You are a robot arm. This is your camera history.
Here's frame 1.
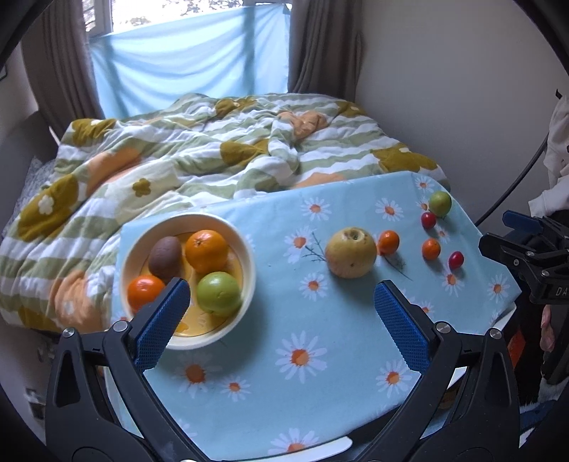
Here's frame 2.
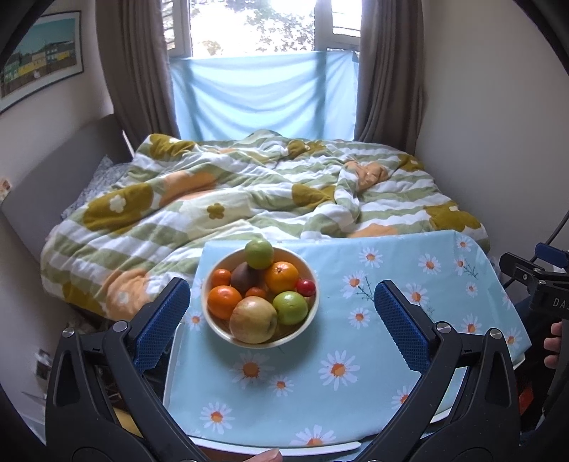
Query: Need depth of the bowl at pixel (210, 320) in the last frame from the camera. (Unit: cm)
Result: ~30.4 cm
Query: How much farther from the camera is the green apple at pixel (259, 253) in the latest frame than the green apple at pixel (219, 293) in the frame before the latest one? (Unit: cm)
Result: 13.1 cm
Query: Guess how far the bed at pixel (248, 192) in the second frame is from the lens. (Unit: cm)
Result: ~84.5 cm
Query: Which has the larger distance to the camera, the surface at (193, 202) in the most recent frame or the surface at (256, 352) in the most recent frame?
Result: the surface at (193, 202) in the most recent frame
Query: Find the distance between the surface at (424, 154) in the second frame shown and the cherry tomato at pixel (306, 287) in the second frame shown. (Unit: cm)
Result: ~136.0 cm
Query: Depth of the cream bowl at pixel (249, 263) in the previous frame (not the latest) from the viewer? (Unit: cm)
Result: ~27.3 cm
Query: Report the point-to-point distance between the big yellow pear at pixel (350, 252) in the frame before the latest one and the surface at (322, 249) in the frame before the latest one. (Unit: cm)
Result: ~7.0 cm
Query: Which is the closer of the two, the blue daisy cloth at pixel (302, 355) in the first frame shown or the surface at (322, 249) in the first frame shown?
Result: the blue daisy cloth at pixel (302, 355) in the first frame shown
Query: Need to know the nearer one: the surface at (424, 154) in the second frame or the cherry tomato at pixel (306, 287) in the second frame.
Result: the cherry tomato at pixel (306, 287) in the second frame
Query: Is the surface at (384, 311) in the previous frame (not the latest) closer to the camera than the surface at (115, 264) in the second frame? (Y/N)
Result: Y
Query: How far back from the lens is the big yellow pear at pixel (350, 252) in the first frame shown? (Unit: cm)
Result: ~26.4 cm
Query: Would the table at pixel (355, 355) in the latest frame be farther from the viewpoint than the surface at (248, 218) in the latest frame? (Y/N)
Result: N
